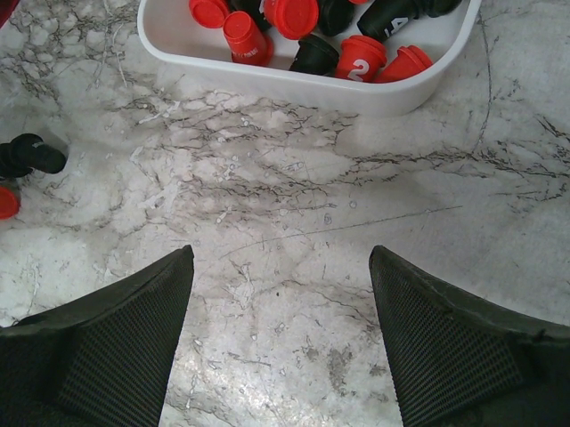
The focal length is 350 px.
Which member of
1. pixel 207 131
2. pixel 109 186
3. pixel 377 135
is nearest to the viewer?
pixel 377 135

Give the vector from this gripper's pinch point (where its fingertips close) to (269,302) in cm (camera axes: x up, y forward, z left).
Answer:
(-4.9, 12.1, 0.8)

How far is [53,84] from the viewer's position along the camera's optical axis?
0.38 m

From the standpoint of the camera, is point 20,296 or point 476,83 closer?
point 476,83

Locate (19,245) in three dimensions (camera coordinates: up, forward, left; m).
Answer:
(-0.031, 0.357, 0.276)

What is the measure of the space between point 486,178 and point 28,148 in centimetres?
40.2

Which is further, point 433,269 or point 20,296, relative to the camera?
point 20,296

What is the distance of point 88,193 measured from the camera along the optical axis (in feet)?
1.12

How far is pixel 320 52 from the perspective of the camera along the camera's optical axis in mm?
258

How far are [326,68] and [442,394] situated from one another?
0.24 meters

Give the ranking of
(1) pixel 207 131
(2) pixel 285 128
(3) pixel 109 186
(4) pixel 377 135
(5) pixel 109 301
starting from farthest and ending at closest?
1. (3) pixel 109 186
2. (1) pixel 207 131
3. (2) pixel 285 128
4. (4) pixel 377 135
5. (5) pixel 109 301

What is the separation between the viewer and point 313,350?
9.98 inches

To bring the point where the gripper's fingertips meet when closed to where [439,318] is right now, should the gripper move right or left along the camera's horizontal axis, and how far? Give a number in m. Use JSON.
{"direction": "right", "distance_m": 0.042}

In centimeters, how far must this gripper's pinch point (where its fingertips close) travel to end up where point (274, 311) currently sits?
13.1

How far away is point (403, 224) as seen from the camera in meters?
0.25

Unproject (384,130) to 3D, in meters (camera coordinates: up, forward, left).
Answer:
(0.065, 0.267, -0.074)

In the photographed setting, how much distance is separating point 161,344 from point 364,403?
0.18m

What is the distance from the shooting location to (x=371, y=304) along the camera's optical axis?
0.812ft

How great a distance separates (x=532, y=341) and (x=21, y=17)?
0.58 metres

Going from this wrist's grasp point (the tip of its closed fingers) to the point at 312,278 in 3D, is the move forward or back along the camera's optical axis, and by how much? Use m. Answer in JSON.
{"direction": "forward", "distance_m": 0.114}

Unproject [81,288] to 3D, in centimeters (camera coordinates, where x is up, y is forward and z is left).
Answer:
(-6.8, 32.4, 19.2)

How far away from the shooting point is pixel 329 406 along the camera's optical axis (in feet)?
0.80

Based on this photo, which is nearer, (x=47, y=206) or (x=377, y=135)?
(x=377, y=135)

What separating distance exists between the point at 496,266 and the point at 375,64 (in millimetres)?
162

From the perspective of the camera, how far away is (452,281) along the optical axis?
0.772 feet

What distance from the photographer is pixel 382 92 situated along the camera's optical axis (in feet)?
0.67

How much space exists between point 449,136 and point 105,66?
1.129ft
